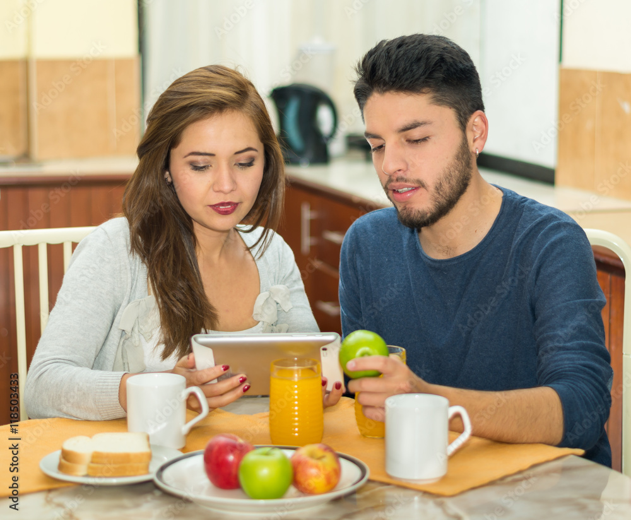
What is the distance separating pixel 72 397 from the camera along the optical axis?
124 cm

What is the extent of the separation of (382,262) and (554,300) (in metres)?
0.40

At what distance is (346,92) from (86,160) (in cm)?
124

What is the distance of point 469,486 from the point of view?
955 mm

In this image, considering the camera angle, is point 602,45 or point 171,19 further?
point 171,19

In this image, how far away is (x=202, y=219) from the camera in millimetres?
1535

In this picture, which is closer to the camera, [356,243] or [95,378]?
[95,378]

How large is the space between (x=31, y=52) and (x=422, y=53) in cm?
240

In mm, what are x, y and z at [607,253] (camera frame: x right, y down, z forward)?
(674, -15, 1868)

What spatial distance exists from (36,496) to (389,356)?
1.58 feet

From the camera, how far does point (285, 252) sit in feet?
5.80

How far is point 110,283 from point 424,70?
2.22 ft

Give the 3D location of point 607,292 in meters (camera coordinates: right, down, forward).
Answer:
(0.69, 0.08, 1.92)

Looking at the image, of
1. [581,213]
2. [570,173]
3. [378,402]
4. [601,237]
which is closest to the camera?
[378,402]

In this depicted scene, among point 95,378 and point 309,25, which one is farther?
point 309,25

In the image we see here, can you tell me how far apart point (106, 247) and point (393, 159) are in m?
0.55

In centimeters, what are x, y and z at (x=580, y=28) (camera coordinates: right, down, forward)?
(81, -71, 247)

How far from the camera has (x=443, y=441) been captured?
0.98 metres

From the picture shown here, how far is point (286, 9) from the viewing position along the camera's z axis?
3.66 metres

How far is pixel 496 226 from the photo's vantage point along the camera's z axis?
145 cm

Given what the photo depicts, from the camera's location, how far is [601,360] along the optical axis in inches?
48.6

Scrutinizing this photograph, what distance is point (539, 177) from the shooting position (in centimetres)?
298

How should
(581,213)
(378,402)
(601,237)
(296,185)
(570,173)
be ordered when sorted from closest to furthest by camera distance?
(378,402) < (601,237) < (581,213) < (570,173) < (296,185)
